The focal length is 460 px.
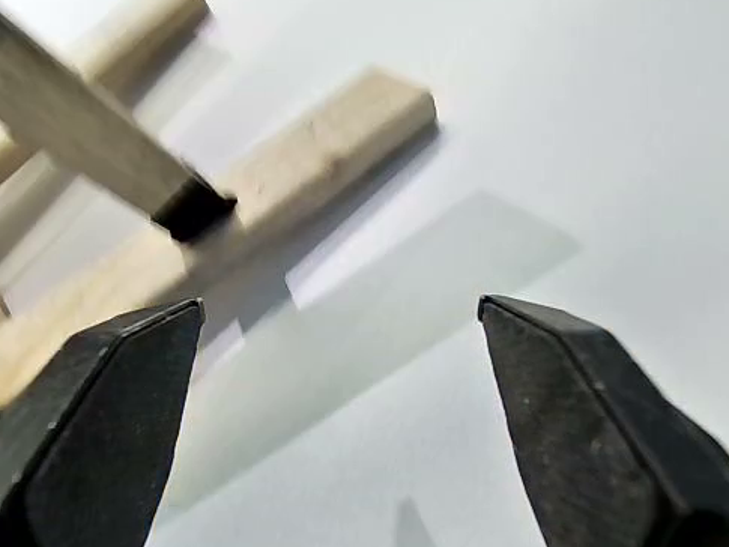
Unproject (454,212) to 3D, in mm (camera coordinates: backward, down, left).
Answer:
(-198, -26, -38)

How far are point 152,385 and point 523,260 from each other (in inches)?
5.72

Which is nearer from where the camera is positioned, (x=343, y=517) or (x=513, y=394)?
(x=513, y=394)

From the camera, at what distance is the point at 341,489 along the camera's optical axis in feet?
0.508

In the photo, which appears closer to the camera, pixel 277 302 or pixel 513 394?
pixel 513 394

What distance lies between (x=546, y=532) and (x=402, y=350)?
0.321ft

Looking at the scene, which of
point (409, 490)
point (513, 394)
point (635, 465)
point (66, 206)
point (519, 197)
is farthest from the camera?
point (66, 206)

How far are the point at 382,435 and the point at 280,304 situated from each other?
68 millimetres

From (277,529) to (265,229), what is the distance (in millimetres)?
113

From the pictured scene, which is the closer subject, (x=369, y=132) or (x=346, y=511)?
(x=346, y=511)

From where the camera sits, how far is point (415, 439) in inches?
6.18

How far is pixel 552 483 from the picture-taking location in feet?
0.238

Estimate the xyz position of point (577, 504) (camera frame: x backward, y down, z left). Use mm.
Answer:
(-66, 33, -30)

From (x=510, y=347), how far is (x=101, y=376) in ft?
0.228

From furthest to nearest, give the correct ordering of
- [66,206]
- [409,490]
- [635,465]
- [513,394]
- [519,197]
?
[66,206]
[519,197]
[409,490]
[513,394]
[635,465]

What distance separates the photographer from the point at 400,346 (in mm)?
173

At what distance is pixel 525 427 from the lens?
0.271ft

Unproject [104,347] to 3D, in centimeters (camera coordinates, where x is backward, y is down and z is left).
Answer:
(-6.6, 1.1, 3.8)

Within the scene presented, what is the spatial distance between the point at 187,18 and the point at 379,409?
27.8cm

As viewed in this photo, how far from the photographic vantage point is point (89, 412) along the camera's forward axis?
0.191 ft

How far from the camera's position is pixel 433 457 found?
0.154 meters

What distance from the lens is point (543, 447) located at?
0.075 m

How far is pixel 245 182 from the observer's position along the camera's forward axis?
19.7 cm
